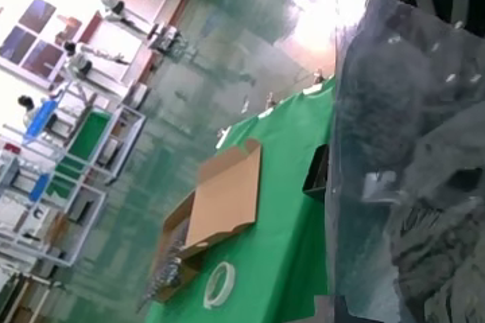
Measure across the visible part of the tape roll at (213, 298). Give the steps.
Physical size ~ 9.2 cm
Edge pixels: (208, 308), (229, 266)
Size in pixels = sqrt((229 - 208)**2 + (308 - 266)**2) = 47 px
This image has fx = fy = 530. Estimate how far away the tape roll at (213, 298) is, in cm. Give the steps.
Depth = focal length * physical size / size in pixels = 530 * 9.2 / 47 = 103.7 cm
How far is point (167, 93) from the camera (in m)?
6.525
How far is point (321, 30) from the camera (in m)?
3.584
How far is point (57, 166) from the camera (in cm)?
600.3
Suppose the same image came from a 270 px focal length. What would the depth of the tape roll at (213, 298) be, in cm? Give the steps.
Depth = focal length * physical size / size in pixels = 270 * 9.2 / 47 = 52.9 cm
